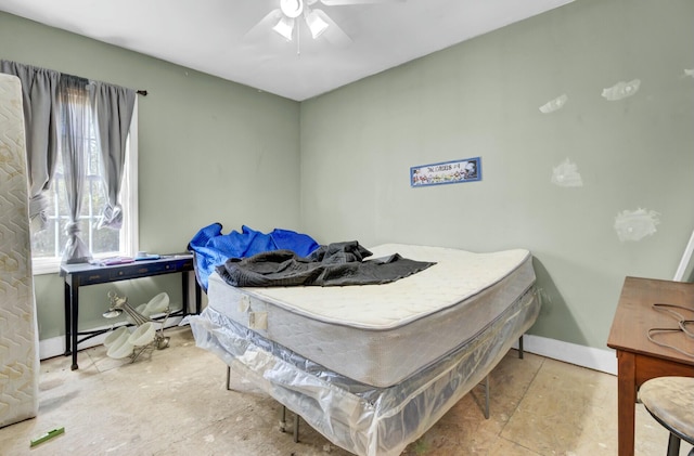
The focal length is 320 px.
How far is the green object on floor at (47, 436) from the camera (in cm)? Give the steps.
Opposite edges: (30, 444), (64, 428)
Actual span ≈ 19.1 cm
Span in pixels = √((64 − 30)² + (444 − 428)²) = 38 px
Depth = focal length × actual span ÷ span in pixels = 320 × 19.1 ÷ 38 = 160.8 cm
